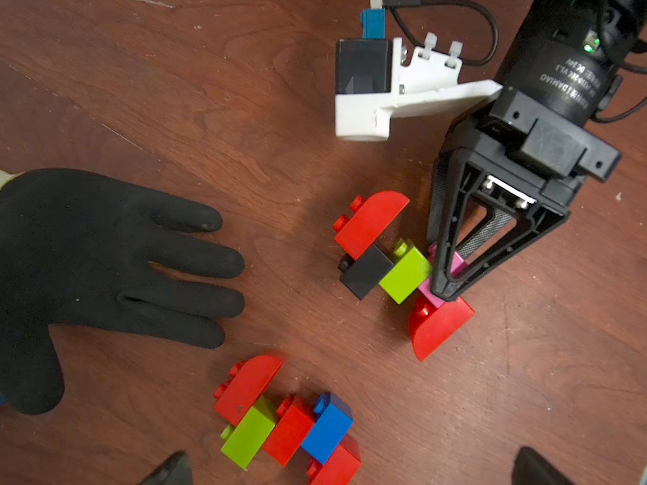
How far must I push the gripper forward so the fingertips line up with the small pink studded plastic brick at (425, 289)?
About 0.125 m, forward only.
From the jaws, how far left or right is the small pink studded plastic brick at (425, 289)?
Estimate: 0.046 m to the right.
